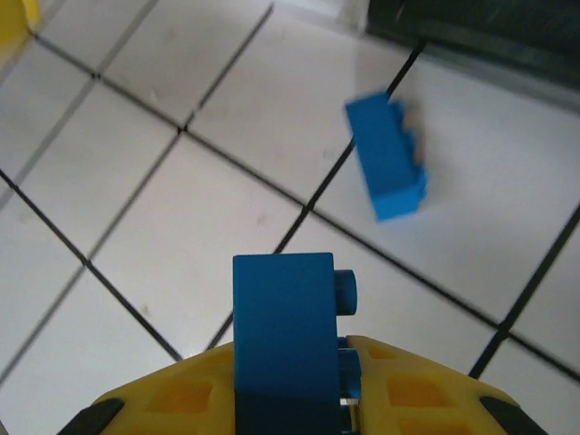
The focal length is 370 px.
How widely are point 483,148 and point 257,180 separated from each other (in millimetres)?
111

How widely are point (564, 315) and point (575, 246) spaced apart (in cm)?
2.8

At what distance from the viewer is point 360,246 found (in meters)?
0.173

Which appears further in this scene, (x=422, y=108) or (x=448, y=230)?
(x=422, y=108)

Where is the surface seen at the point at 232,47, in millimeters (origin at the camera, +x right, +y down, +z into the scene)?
(-37, -109, 236)

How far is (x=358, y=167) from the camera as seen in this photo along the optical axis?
0.607 feet

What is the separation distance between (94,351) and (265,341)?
175 mm

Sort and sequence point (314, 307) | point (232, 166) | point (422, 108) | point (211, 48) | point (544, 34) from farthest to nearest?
point (211, 48) → point (232, 166) → point (422, 108) → point (544, 34) → point (314, 307)

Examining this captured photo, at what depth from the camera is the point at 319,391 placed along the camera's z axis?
69 millimetres

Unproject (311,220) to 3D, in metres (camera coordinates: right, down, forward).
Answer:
(0.011, 0.001, 0.185)

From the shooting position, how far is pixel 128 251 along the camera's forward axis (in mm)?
215

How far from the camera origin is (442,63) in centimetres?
18.7

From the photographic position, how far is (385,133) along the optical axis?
0.152 metres

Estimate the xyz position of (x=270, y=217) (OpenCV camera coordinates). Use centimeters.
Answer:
(-1.0, 0.0, 19.2)

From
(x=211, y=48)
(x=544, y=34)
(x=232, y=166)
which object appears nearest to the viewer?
(x=544, y=34)

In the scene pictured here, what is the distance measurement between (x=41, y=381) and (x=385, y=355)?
218 mm

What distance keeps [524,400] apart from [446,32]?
150 millimetres

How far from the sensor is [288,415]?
0.223 feet

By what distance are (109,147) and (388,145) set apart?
0.187m

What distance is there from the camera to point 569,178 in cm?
15.4

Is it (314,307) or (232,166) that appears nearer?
(314,307)

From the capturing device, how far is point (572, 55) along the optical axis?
0.440 feet

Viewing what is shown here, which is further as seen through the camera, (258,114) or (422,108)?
(258,114)
